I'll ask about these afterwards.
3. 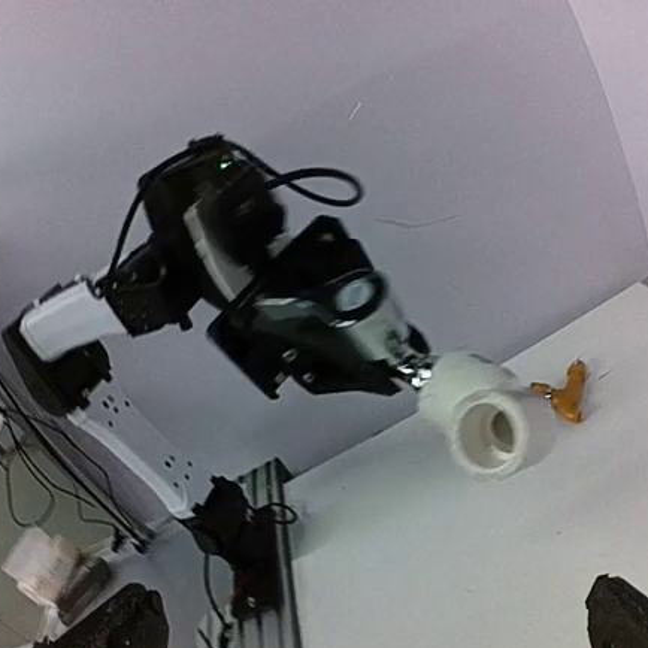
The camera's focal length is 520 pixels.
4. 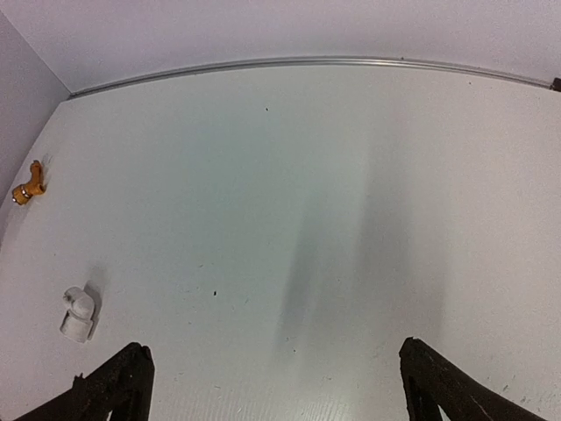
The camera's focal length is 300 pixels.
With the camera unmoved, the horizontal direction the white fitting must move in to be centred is right.
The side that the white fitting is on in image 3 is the right.
